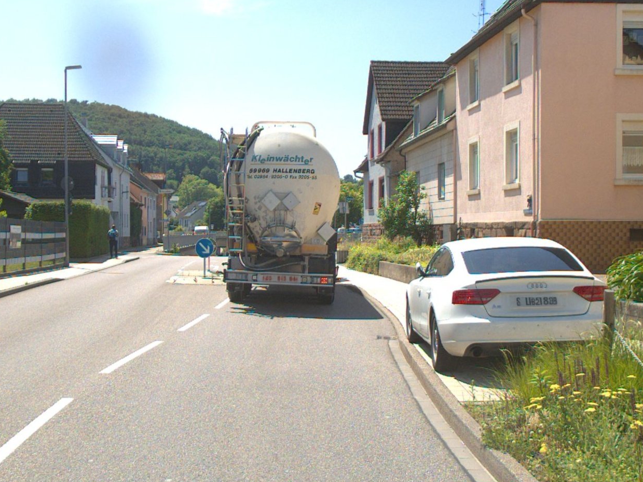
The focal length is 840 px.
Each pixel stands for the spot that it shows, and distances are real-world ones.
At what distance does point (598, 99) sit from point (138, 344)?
16244 mm

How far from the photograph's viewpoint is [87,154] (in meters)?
63.7

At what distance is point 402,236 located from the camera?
34.8m

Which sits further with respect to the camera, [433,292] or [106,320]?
[106,320]

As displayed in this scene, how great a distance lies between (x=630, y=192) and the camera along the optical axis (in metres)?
23.5

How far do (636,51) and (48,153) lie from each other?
1880 inches

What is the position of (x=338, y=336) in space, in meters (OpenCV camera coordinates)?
(0.27, 1.47, 13.48)

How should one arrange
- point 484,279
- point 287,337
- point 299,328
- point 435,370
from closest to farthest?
point 484,279, point 435,370, point 287,337, point 299,328

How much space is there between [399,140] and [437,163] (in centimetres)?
1008

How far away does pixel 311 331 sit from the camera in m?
14.1

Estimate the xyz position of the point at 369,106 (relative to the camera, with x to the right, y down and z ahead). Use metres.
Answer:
(2.86, -7.71, 50.40)

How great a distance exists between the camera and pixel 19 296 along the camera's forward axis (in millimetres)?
19511

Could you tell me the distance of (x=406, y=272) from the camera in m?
26.6

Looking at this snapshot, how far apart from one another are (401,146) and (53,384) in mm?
37150

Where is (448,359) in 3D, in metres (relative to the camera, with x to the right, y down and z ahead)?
(1.34, 1.20, 8.97)

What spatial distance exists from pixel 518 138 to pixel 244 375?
17544 millimetres

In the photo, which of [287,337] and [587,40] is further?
[587,40]

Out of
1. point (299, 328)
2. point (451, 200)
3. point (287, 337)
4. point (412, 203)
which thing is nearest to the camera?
point (287, 337)

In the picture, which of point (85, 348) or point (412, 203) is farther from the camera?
point (412, 203)

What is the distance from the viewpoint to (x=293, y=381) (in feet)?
29.3

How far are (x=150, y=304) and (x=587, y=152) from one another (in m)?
12.3

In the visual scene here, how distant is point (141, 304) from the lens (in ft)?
59.3

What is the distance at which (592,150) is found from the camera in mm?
23333
